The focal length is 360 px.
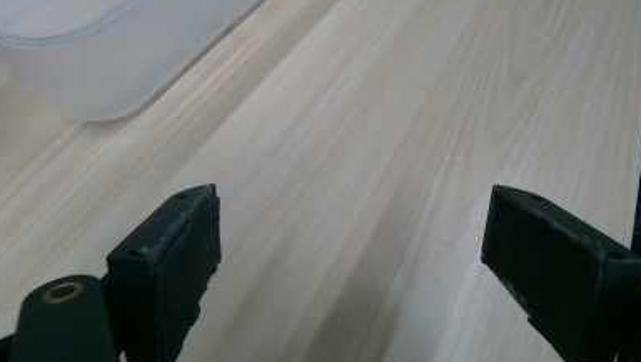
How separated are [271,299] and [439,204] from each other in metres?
0.08

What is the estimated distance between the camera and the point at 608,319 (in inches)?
2.55

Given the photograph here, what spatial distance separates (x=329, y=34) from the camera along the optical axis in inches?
7.43

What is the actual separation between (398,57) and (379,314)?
0.13 m

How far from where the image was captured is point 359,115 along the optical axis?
0.17 m

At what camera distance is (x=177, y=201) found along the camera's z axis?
0.275 ft

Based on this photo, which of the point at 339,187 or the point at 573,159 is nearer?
the point at 339,187

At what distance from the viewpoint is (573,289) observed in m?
0.07

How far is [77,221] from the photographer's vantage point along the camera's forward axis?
0.428ft

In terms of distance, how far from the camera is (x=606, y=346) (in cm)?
6.6

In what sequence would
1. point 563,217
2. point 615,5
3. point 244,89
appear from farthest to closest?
point 615,5 → point 244,89 → point 563,217

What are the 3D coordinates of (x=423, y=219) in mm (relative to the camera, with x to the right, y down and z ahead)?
(42, 16, 148)

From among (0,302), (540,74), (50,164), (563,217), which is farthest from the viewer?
(540,74)

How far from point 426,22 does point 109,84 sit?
0.16 meters

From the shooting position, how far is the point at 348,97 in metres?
0.17

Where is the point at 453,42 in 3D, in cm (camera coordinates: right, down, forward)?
(7.3, -7.6, 19.8)

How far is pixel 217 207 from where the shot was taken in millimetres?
91

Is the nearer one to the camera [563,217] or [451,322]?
[563,217]

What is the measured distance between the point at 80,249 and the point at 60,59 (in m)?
0.06

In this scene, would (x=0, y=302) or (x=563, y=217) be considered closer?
(x=563, y=217)

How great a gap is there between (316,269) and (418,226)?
0.04 metres

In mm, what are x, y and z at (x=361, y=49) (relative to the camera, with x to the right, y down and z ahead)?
(21, -68, 187)

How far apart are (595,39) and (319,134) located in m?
0.18
